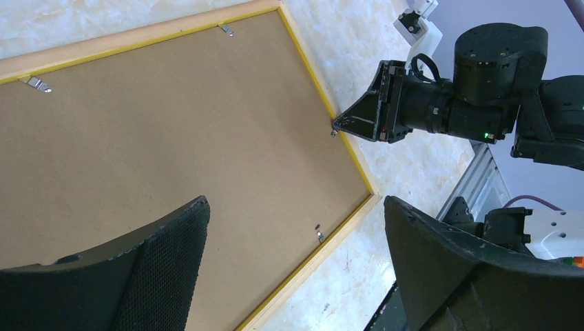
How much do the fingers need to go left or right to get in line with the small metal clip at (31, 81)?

It comes to 23 cm left.

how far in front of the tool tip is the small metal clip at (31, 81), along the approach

Roughly 14 cm.

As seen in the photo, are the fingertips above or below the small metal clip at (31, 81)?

In the photo, the fingertips are below the small metal clip at (31, 81).

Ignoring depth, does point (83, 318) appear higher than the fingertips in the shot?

No.

